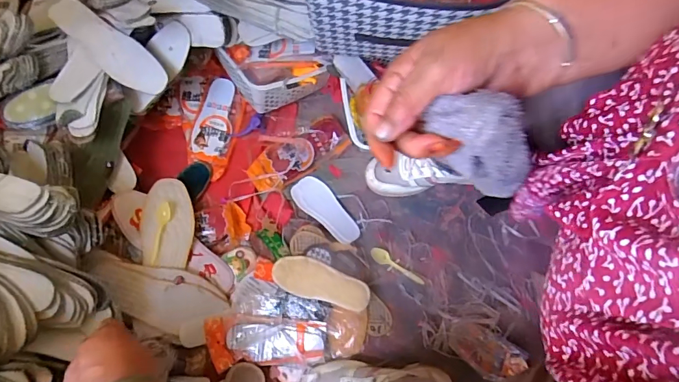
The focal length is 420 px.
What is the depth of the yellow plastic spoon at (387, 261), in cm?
75.4
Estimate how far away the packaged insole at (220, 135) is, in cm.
80.9
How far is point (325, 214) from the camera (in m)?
0.757
